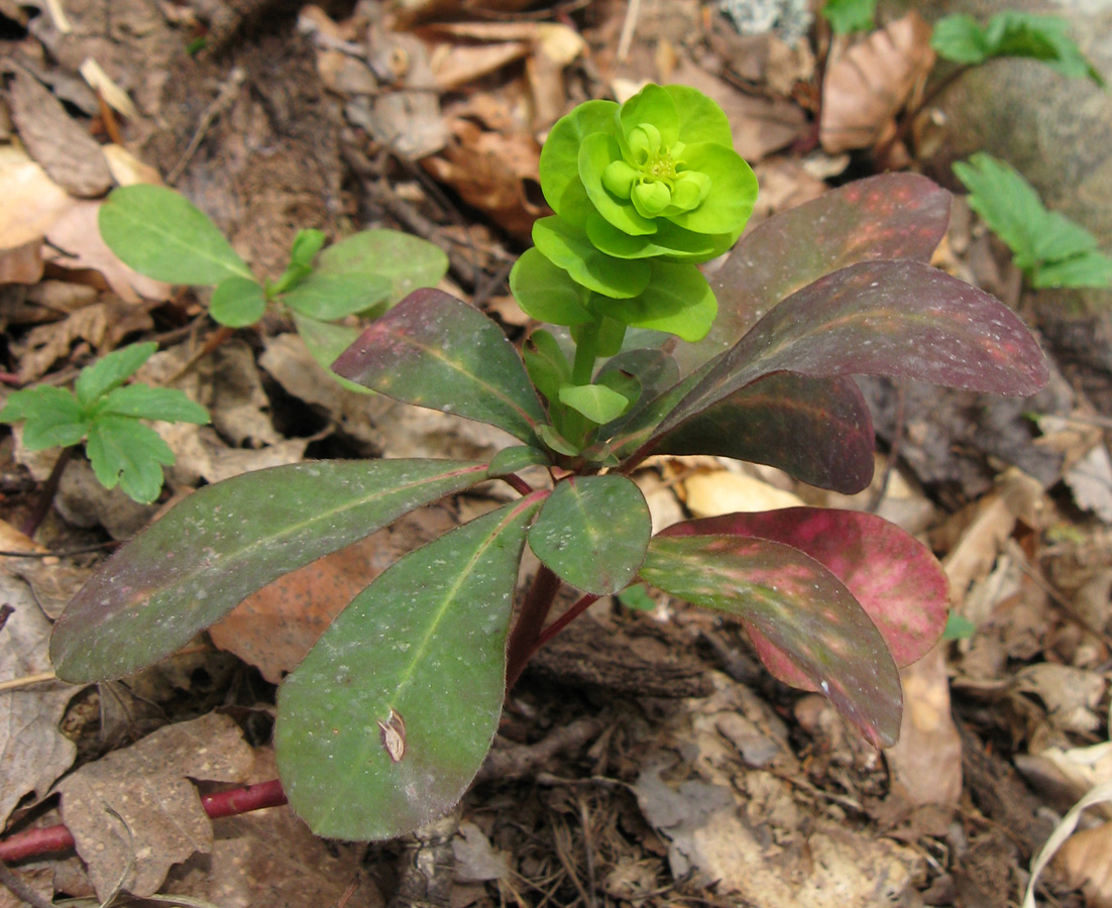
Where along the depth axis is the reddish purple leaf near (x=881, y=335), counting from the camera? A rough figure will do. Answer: 6 inches.
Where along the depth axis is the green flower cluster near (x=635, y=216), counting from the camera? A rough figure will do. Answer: 7 inches.
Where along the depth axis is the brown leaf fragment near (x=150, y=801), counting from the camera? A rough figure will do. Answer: 7 inches.
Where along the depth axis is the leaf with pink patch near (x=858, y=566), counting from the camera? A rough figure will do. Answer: 8 inches.
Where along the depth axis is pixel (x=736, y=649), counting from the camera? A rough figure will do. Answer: 10 inches.
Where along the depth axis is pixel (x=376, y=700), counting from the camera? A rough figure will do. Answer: 6 inches.
